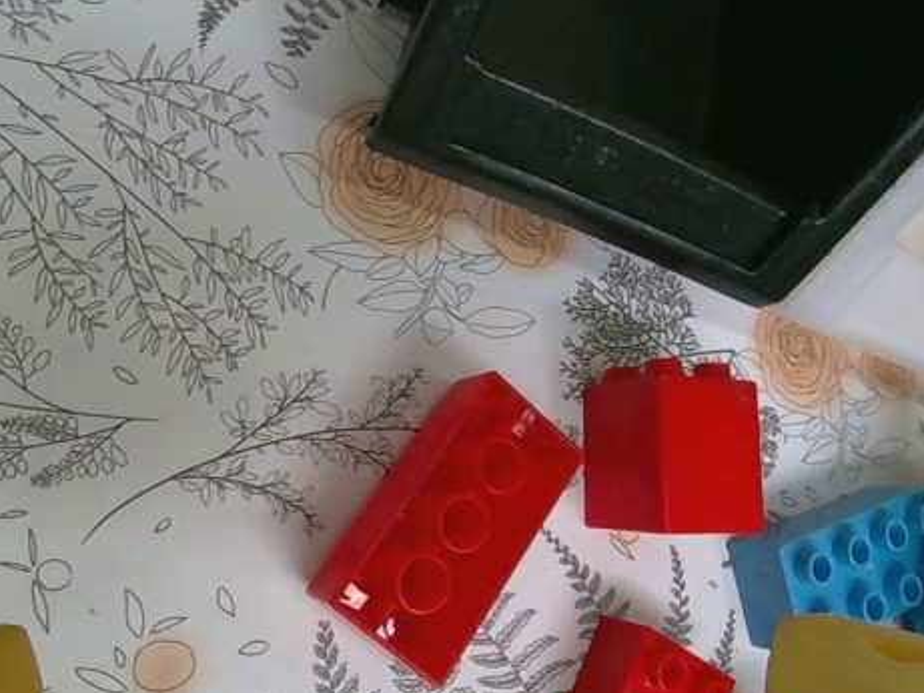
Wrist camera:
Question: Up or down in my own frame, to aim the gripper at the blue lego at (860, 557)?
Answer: Down

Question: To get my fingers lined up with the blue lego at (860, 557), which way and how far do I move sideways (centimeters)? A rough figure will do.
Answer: Right: 13 cm

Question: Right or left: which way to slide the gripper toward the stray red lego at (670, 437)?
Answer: Right

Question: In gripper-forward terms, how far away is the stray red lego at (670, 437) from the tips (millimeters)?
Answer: ~93 mm

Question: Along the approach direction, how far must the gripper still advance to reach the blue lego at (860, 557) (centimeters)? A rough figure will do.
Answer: ~10 cm

